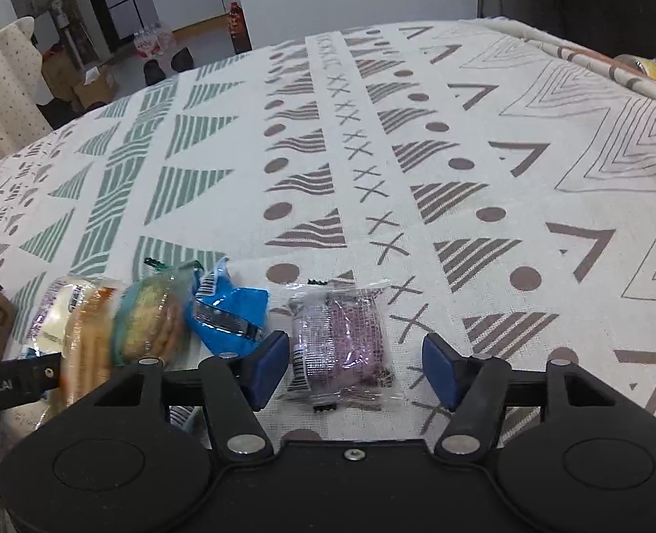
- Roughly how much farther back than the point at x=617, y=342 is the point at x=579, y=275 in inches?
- About 1.0 inches
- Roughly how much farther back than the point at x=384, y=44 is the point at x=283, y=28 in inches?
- About 32.6 inches
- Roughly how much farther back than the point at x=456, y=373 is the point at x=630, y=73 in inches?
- About 4.2 inches
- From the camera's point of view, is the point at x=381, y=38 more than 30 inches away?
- No
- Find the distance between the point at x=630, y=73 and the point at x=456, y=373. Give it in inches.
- About 12.5 inches
